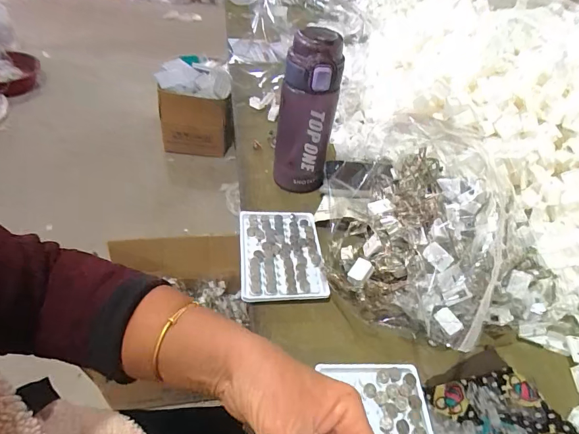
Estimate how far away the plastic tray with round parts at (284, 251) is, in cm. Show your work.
Edge pixels: (283, 212), (283, 301)
Actual size ≈ 10.5 cm
Apparent size = 301 − 212 = 89 px
Focal length ≈ 380 px
Distance = focal length × actual size / apparent size = 380 × 10.5 / 89 = 44.8 cm
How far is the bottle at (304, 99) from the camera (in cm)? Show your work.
Edge pixels: (321, 26), (292, 192)
Actual size ≈ 21.2 cm
Apparent size = √((321 − 292)² + (192 − 26)²) = 169 px
Distance = focal length × actual size / apparent size = 380 × 21.2 / 169 = 47.7 cm
